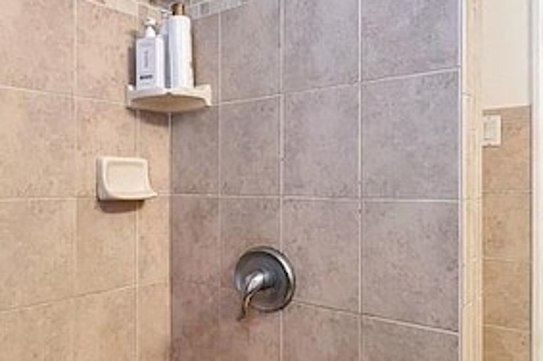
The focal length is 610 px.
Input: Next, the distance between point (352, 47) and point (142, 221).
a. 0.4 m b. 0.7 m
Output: b
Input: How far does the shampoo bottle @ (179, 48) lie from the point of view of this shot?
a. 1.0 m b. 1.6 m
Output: b
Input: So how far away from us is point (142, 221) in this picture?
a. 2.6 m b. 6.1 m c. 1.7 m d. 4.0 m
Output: c
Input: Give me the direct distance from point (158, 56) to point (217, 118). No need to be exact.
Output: 0.2 m
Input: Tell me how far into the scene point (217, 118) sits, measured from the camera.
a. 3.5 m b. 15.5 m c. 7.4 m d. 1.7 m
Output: d
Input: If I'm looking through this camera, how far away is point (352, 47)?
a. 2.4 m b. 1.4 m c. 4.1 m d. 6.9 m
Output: b
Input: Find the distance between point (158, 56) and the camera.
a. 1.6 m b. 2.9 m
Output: a
